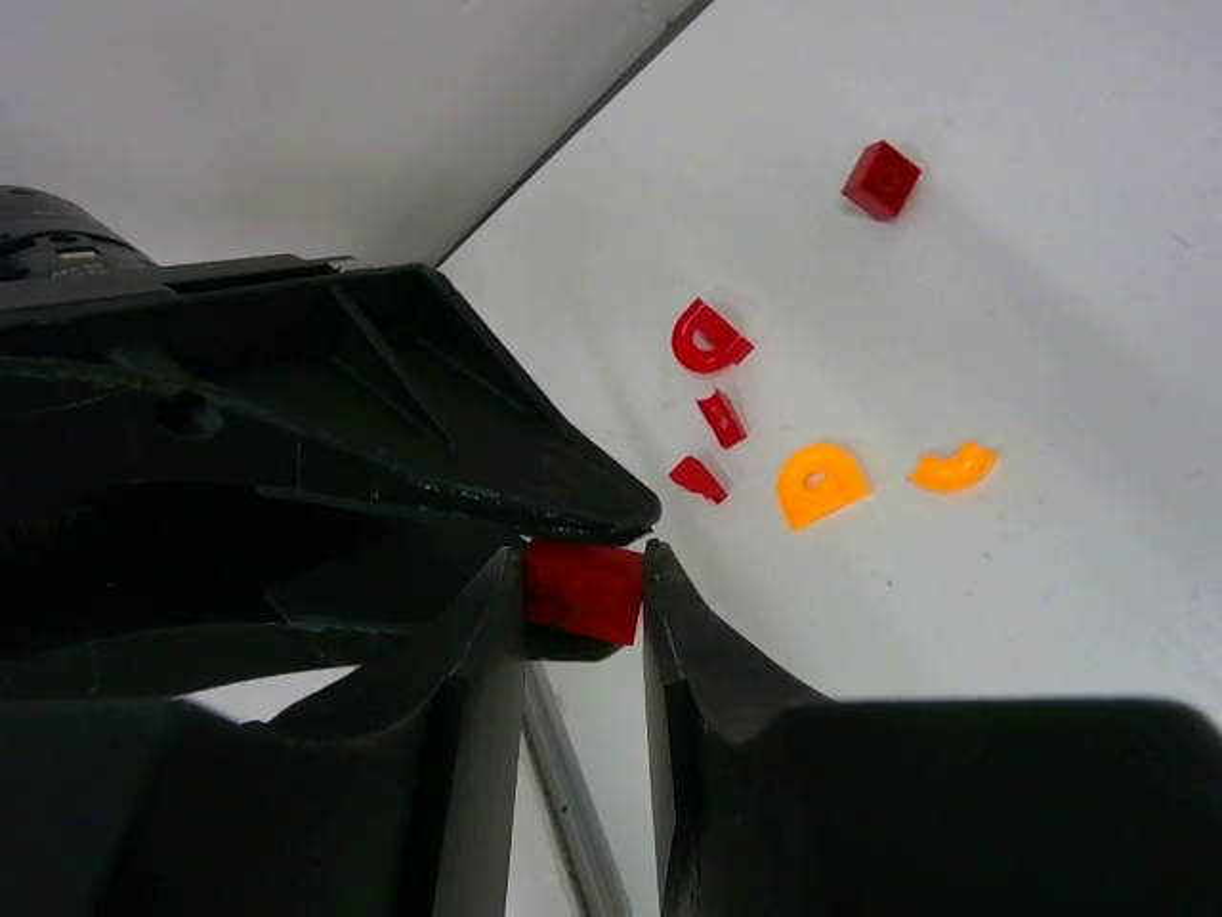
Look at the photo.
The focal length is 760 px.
- If the photo were rotated 180 degrees, would the red brick at (585, 591) be to the left or right of the loose orange bricks at (825, 482)?
- right
- If this image were projected onto a thin translucent screen, which side of the loose orange bricks at (825, 482) would the red brick at (585, 591) seem to be on, left or right, to someone standing behind the screen?
- right
- If the image is covered over from the top downward, is the loose orange bricks at (825, 482) hidden before the loose red bricks at (713, 341)?
- no
- With y pointing up, when moving the mouse from the loose red bricks at (713, 341) to the red brick at (585, 591), is the vertical offset positive or negative?
- negative
